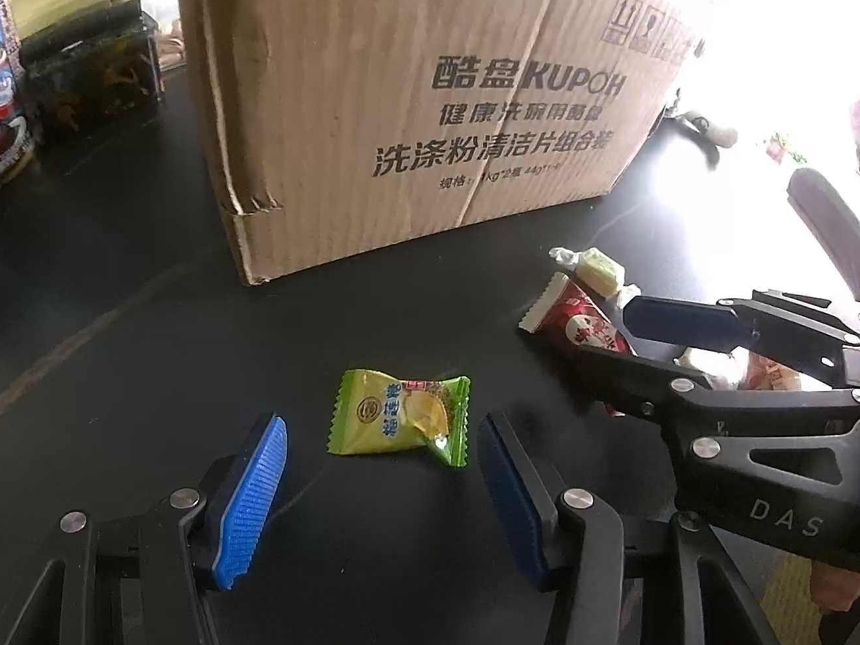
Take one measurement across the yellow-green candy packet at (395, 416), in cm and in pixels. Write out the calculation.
Real size ≈ 4.6 cm
Edge pixels: (334, 412), (466, 422)
Size in pixels = sqrt((466 - 334)^2 + (422 - 412)^2) = 132 px
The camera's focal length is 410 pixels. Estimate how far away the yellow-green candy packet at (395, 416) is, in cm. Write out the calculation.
Depth = focal length * real size / size in pixels = 410 * 4.6 / 132 = 14.3 cm
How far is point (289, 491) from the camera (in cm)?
12.2
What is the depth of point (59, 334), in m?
0.14
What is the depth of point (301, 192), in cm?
12.7
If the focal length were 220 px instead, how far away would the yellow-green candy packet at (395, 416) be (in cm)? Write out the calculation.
Depth = focal length * real size / size in pixels = 220 * 4.6 / 132 = 7.7 cm
